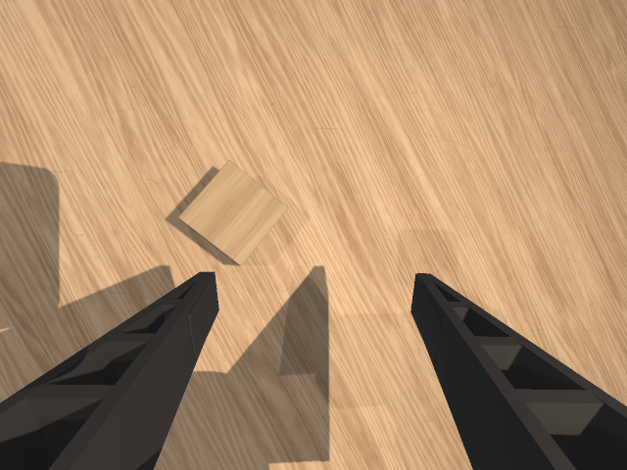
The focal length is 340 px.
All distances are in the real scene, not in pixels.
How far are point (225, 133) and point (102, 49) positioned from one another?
0.289 ft

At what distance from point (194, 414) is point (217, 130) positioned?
0.18 m

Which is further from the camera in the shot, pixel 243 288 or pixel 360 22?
pixel 360 22

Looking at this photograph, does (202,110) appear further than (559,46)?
No

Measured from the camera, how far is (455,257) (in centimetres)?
25.9

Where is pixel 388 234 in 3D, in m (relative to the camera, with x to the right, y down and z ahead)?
(0.054, 0.000, 0.247)

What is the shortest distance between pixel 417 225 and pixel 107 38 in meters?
0.24

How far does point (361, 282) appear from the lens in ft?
0.79

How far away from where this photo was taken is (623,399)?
0.941ft

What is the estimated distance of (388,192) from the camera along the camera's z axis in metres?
0.25

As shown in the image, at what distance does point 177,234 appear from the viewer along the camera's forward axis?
0.698 feet

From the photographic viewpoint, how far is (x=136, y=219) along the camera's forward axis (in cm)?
20.8

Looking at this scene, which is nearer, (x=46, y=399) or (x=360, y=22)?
(x=46, y=399)

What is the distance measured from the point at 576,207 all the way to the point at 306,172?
0.777 ft

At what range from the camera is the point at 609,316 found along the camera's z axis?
0.29 metres

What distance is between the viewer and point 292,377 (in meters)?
0.22

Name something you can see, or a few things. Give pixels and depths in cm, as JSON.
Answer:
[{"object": "cube", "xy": [233, 212], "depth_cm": 18.2}]

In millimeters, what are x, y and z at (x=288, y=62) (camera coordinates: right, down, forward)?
(-18, -121, 239)
